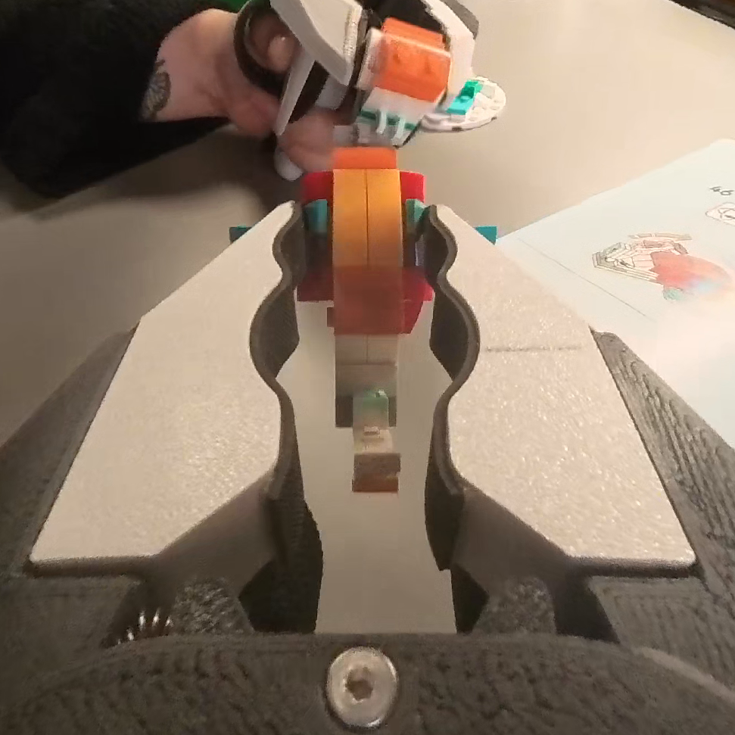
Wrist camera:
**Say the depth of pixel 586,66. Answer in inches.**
Looks like 14.1 in.

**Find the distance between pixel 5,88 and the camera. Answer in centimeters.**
Pixel 5,88 sits about 30.0 cm away.

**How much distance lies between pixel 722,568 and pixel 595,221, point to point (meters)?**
approx 0.221 m

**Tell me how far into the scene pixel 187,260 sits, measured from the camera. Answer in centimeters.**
The camera is 26.7 cm from pixel 187,260.

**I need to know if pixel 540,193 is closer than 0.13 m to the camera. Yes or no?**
No.

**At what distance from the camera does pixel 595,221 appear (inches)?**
10.2 in, roughly.

